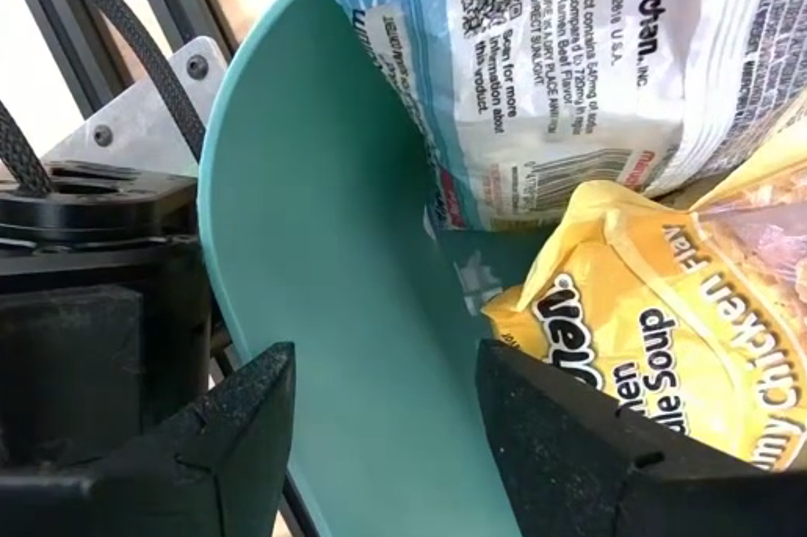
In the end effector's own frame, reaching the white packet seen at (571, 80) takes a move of three centimetres to the right, six centimetres up and zero centimetres forward.
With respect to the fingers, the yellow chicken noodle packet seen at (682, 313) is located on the right.
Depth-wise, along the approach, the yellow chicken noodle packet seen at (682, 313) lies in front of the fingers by two centimetres.
